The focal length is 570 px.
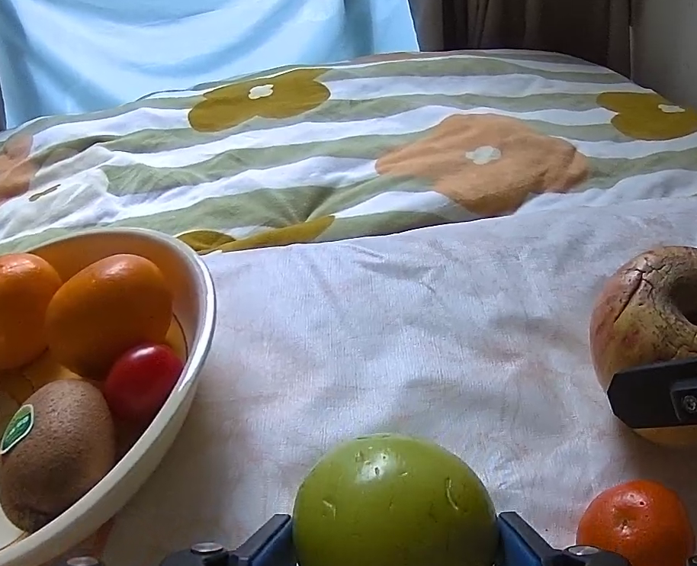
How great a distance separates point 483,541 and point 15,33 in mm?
1684

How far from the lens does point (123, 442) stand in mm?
193

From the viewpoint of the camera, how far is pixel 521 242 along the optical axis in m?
0.29

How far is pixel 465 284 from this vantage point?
0.26m

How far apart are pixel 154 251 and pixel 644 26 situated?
137.3cm

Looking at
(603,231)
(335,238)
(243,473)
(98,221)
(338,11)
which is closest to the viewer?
(243,473)

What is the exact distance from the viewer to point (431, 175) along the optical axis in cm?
73.7

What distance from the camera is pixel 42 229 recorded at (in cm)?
80.6

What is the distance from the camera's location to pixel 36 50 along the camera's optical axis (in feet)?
4.30

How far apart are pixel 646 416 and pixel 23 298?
0.26 metres

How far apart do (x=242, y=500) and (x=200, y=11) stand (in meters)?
1.45

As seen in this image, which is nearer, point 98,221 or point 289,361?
point 289,361

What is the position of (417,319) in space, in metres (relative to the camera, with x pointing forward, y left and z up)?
(0.247, -0.030, -0.016)

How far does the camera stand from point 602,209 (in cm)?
32.3

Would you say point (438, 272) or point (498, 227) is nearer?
point (438, 272)

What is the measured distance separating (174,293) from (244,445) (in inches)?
3.07

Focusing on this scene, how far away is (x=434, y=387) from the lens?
21.5cm

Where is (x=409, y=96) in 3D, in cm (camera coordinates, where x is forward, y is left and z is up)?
(96.2, -10.0, 33.2)

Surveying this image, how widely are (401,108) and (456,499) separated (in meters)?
0.88

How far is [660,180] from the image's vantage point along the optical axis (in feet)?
2.22

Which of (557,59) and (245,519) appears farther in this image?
(557,59)

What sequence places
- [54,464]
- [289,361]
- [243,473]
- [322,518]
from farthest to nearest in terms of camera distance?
[289,361]
[243,473]
[54,464]
[322,518]

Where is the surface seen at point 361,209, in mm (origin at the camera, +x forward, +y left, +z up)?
(684, -15, 89)
